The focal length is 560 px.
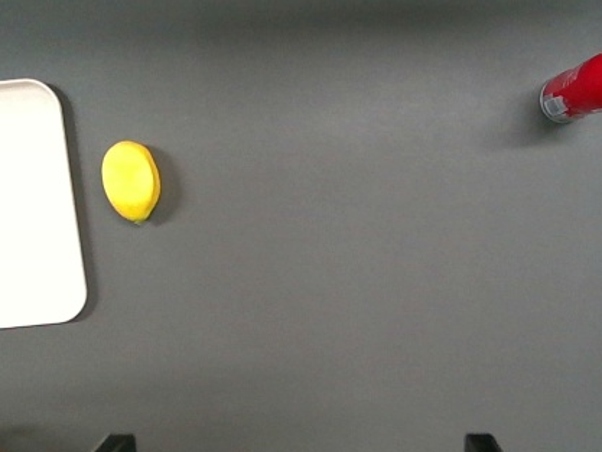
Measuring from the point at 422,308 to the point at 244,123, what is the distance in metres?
0.29

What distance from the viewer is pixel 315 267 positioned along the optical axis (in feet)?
2.07

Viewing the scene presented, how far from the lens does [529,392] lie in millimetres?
633

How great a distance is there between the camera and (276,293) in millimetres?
635

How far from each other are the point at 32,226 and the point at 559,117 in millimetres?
592

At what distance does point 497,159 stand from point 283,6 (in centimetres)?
29.0

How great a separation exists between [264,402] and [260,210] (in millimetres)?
224

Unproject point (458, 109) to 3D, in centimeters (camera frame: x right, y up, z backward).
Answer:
(17.5, 13.0, -61.7)

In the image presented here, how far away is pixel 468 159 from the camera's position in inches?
24.39

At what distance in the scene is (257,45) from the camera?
24.38 inches

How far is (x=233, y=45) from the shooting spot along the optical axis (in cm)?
62.0

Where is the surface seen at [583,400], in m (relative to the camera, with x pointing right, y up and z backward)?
(0.336, -0.207, -0.631)

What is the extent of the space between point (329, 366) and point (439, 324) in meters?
0.14

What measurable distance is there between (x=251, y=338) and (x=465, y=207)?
0.938 feet

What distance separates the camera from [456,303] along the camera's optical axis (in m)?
0.63

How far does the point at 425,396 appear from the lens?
637 millimetres

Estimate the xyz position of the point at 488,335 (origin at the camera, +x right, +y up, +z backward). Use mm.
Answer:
(218, -128, -630)

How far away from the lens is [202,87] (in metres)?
0.62
